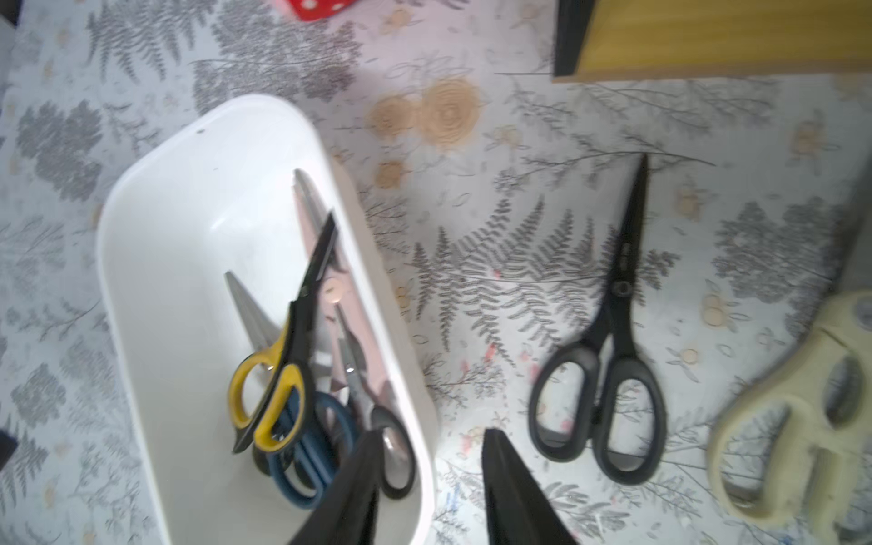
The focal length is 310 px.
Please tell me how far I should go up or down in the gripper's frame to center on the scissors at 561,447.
Down 0.079 metres.
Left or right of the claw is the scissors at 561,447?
Right.
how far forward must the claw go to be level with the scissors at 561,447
About 0.056 metres.
